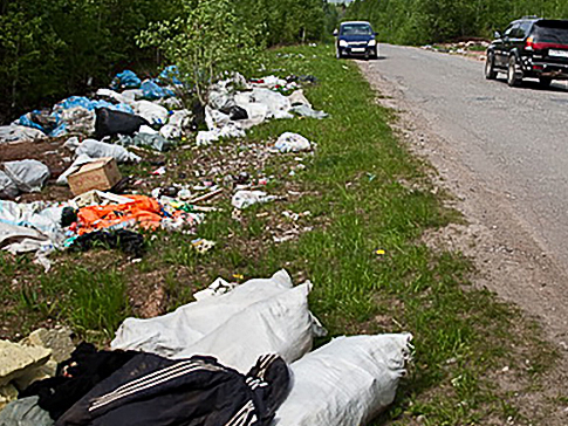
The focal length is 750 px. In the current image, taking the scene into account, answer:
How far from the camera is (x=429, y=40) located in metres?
73.2

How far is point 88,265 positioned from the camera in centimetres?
628

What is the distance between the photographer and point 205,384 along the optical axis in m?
3.39

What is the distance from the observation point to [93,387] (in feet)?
12.0

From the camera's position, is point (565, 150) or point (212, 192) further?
point (565, 150)

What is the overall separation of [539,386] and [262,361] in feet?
4.95

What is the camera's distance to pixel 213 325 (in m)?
4.35

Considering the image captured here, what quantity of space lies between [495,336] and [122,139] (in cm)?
811

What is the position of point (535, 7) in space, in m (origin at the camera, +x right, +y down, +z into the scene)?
(22.40, -18.28, 64.90)

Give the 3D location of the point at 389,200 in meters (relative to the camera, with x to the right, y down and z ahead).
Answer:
(1.09, -0.13, 7.67)

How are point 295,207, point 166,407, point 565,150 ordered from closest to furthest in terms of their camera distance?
point 166,407
point 295,207
point 565,150

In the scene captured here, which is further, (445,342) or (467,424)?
(445,342)

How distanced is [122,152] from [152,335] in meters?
6.49

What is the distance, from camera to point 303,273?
5.84 m

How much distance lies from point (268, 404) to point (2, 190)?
21.0 feet

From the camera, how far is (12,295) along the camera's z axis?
5581mm

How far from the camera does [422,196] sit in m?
7.83

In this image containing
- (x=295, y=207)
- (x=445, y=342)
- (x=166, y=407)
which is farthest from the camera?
(x=295, y=207)

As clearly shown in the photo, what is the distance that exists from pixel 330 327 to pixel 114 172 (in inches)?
187

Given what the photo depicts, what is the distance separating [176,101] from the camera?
15492 mm

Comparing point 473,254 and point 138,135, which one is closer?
point 473,254

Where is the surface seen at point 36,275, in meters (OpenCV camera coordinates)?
(-1.94, 0.49, 6.02)

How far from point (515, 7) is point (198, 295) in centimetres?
7092
